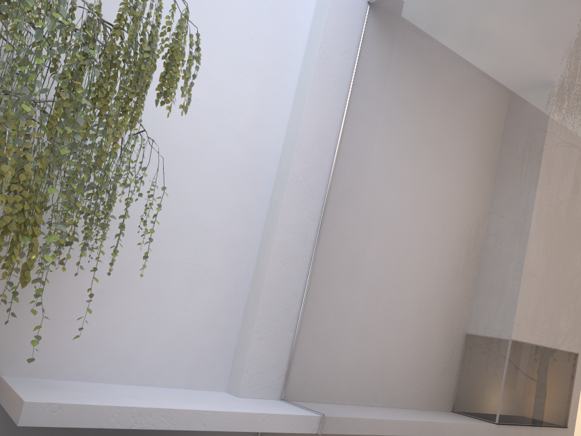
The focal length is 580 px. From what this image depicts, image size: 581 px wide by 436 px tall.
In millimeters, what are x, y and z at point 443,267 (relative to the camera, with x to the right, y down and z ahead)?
(752, 241, 2837)

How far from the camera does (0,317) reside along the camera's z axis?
3332 mm

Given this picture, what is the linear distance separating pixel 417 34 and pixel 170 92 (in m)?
1.74

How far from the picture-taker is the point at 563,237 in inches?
88.6

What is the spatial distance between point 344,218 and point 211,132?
961 mm

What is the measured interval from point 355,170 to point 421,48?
2.77ft

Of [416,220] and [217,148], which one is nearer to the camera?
[416,220]

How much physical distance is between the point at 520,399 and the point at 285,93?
2673 millimetres

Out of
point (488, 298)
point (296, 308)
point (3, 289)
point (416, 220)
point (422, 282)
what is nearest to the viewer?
point (488, 298)

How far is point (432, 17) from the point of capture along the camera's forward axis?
11.6 feet

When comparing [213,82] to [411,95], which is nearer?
[411,95]

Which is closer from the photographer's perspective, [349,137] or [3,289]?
[3,289]

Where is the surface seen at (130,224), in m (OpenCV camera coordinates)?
(-0.86, 0.05, 3.64)

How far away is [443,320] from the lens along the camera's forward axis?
2730 millimetres

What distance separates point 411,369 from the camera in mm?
2829

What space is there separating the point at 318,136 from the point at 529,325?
2.17 metres

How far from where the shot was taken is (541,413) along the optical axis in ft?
6.88

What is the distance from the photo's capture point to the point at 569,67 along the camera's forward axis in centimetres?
249

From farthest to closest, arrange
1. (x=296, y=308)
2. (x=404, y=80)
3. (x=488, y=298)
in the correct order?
(x=296, y=308), (x=404, y=80), (x=488, y=298)

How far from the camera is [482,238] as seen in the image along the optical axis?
266 centimetres

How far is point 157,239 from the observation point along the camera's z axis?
370cm

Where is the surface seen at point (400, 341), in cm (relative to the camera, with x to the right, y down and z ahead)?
(56, 64, 296)

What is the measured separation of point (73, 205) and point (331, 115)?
185cm
